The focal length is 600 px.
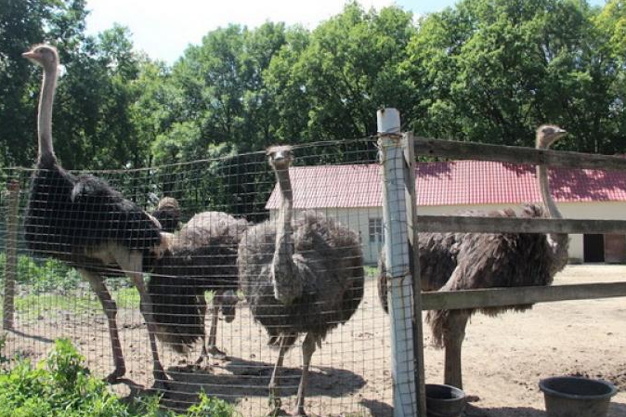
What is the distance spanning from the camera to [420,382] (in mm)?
3978

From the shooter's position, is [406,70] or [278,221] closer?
[278,221]

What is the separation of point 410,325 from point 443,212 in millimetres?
21472

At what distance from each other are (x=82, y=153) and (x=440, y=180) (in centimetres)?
1620

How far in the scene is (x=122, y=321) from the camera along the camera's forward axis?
8659mm

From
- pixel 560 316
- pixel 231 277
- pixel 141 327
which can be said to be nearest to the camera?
pixel 231 277

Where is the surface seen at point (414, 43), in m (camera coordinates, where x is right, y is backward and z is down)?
(5.50, -32.78, -8.95)

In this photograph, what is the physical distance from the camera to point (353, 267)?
5.07m

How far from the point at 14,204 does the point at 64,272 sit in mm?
1487

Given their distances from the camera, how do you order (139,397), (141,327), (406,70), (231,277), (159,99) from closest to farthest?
(139,397) < (231,277) < (141,327) < (406,70) < (159,99)

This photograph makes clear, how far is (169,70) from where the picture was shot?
47.1 meters

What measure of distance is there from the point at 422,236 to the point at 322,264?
1366 millimetres

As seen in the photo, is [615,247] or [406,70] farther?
[406,70]

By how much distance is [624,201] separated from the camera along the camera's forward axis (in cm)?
2455

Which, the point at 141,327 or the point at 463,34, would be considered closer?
the point at 141,327

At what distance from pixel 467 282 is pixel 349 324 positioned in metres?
3.95

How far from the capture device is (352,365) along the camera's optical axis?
21.5ft

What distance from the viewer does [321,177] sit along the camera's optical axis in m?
6.03

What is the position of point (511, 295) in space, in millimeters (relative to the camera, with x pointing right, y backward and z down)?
(1444, -4413, 637)

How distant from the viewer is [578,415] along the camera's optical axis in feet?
15.4

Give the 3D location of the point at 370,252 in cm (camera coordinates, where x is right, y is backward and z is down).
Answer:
(56, -590, 43)

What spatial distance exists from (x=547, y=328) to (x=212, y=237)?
535 cm

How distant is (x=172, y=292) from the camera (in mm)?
5951
